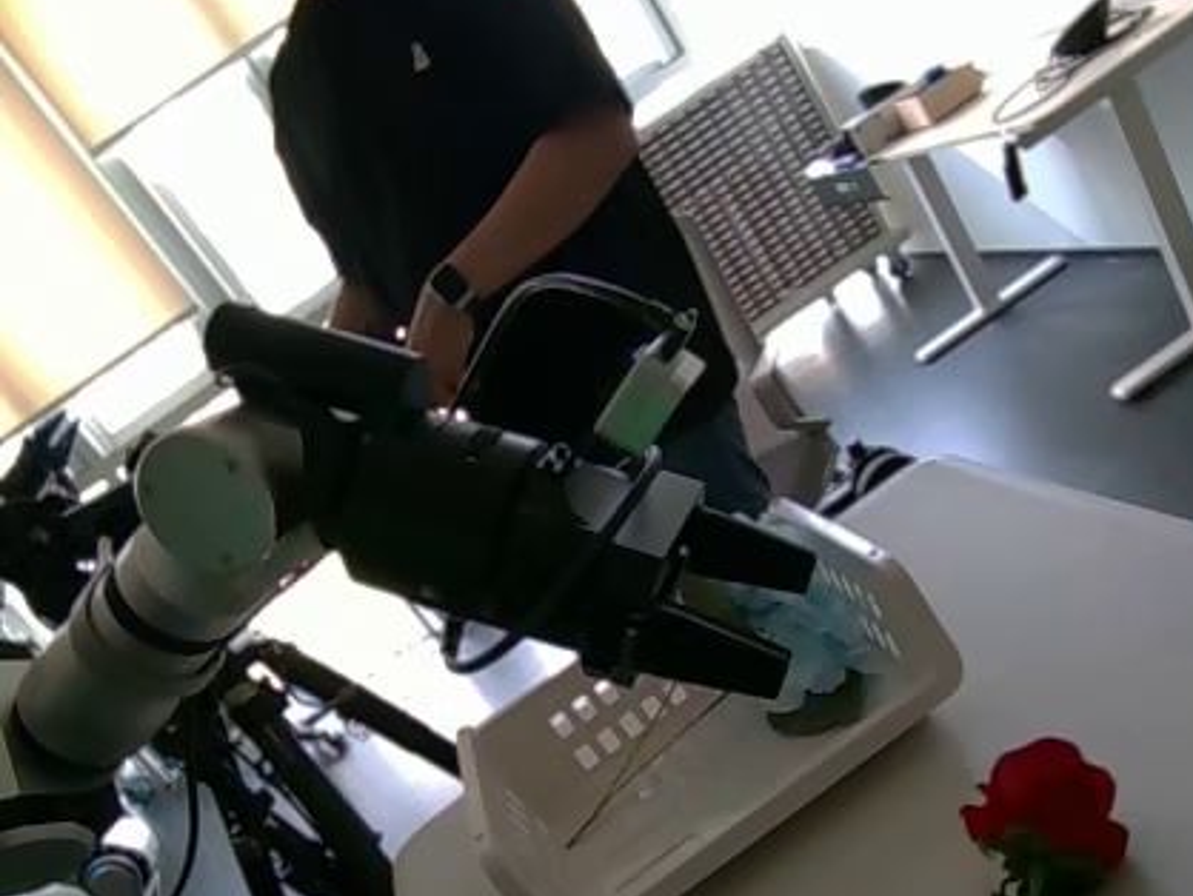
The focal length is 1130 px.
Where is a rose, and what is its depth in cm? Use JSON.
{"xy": [1048, 797], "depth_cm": 59.8}
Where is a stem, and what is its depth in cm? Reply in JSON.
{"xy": [1034, 886], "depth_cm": 59.0}
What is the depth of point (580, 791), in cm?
99.4
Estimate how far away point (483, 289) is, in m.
1.274
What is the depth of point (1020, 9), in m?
3.079
